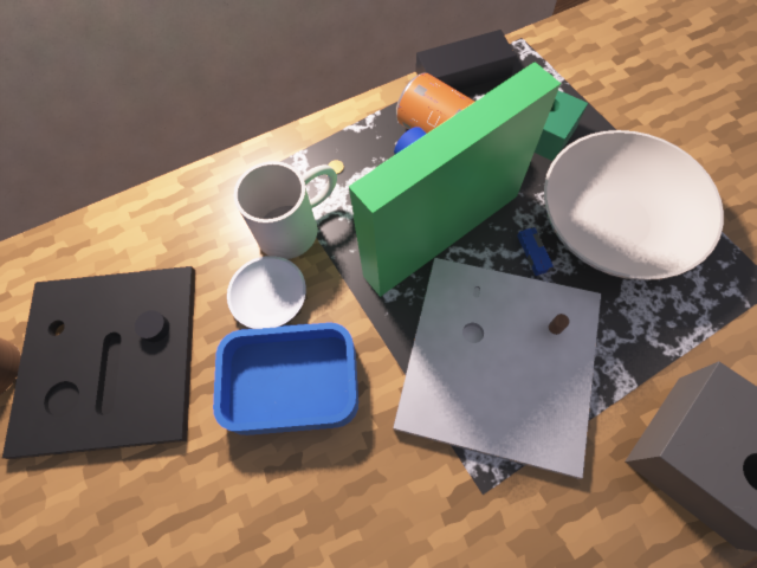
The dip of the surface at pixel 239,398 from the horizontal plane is 0°.
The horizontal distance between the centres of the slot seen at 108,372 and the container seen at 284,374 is 187 mm.
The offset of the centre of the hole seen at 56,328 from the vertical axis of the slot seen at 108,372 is 83 mm.
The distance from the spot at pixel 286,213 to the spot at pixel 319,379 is 170 mm.
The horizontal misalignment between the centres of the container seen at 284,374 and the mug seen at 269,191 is 178 mm.
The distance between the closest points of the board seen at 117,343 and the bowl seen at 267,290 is 42 mm.
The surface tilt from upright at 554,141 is 1°.
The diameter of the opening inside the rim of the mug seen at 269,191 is 66 mm.
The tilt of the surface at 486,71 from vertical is 0°.
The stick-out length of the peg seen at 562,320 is 23 mm.
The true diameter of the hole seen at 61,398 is 35 mm.
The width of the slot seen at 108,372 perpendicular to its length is 19 mm.
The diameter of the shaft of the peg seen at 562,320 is 15 mm.
